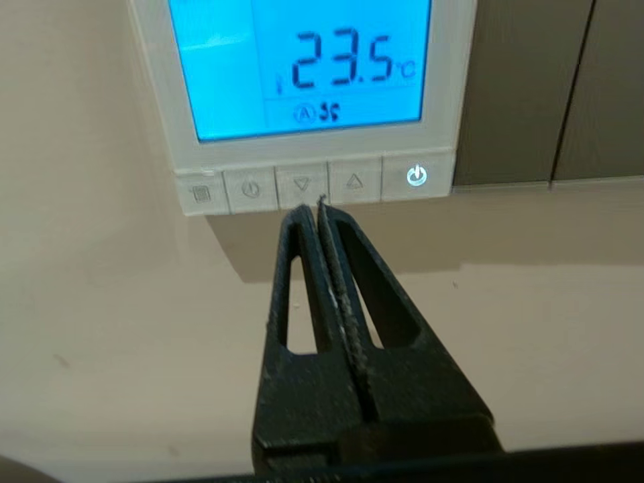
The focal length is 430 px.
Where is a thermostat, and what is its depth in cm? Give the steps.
Position in the image: (308, 88)
Endpoints: (158, 107), (461, 107)
Apparent size = 461 - 158 = 303 px
Physical size: about 8.7 cm
Distance = focal length * physical size / apparent size = 430 * 8.7 / 303 = 12.3 cm
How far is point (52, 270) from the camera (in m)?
0.194
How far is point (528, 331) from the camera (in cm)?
19.3
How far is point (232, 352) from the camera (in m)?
0.215
